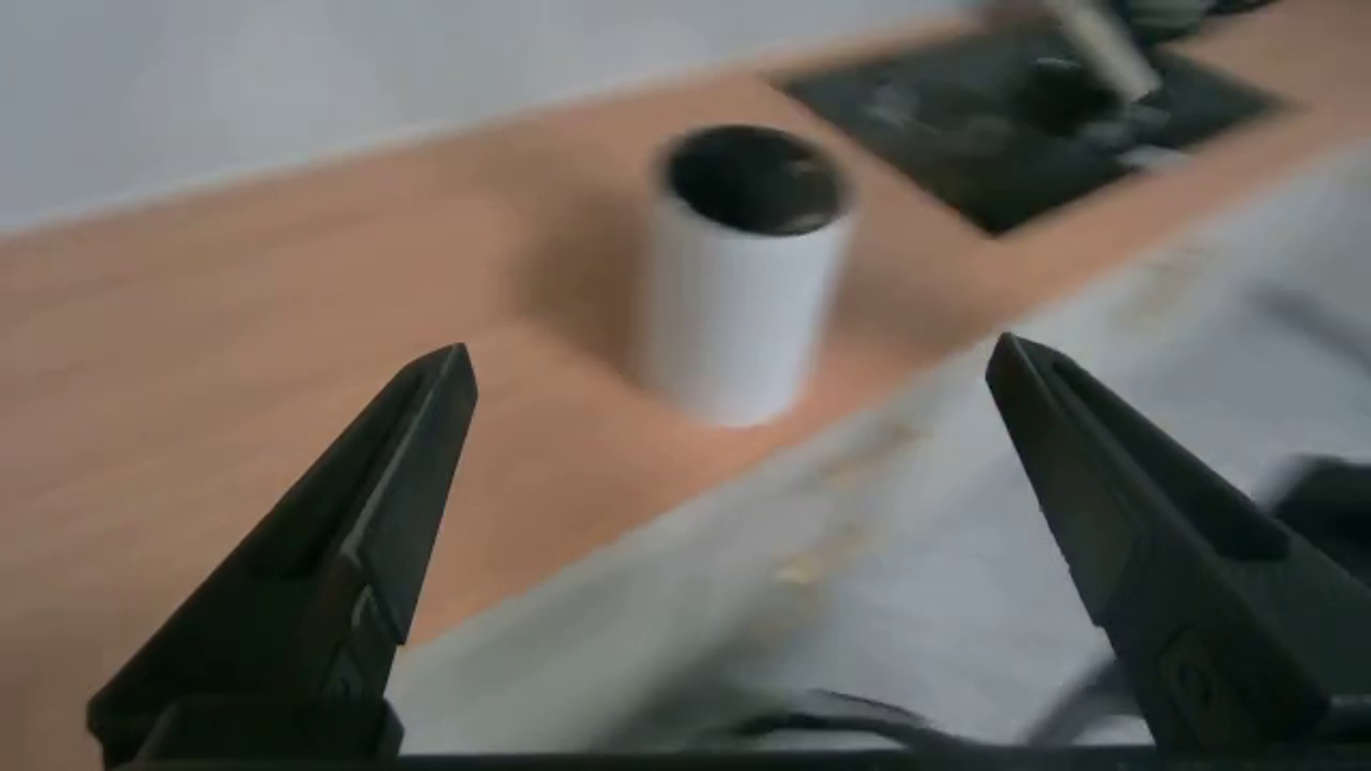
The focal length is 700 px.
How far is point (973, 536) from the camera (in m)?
1.483
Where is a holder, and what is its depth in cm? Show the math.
Pixel: (729, 405)
Opposite edges: (722, 425), (765, 126)
Span in the image = √((765 − 722)² + (425 − 126)²) = 302 px
Real span ≈ 23.3 cm
Depth = focal length × real span ÷ span in the image = 700 × 23.3 ÷ 302 = 54.0 cm
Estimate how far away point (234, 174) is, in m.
0.762
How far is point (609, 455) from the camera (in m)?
0.558
